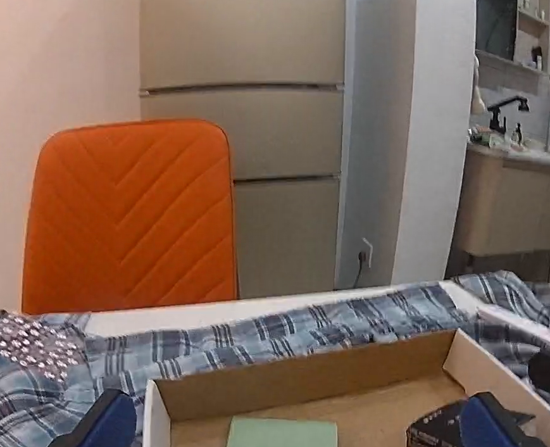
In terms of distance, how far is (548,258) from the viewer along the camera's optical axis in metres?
1.775

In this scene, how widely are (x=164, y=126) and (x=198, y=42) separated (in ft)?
1.447

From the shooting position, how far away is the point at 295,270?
3.676ft

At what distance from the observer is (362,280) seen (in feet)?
5.031

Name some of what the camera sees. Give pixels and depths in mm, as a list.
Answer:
- orange chair [133, 220]: 550 mm
- fridge [243, 49]: 895 mm
- shallow cardboard box [310, 365]: 256 mm

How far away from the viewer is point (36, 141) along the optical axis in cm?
128.9

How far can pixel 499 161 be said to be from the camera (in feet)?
3.980

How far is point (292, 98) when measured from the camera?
0.961 meters

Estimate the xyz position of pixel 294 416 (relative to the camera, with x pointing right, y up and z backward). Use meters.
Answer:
(0.013, -0.133, -0.246)

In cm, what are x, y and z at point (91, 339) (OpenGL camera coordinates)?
(-16.9, -10.0, -31.5)

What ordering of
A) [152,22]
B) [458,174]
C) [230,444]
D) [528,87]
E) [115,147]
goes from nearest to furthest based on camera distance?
[230,444], [115,147], [152,22], [458,174], [528,87]

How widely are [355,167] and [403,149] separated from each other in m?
0.366

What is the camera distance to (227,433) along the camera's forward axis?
22.9 centimetres

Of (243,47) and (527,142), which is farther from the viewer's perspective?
(527,142)

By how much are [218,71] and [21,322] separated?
0.766m

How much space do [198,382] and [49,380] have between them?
130mm

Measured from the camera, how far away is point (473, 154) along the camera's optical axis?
1.277 meters

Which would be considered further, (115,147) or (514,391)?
(115,147)
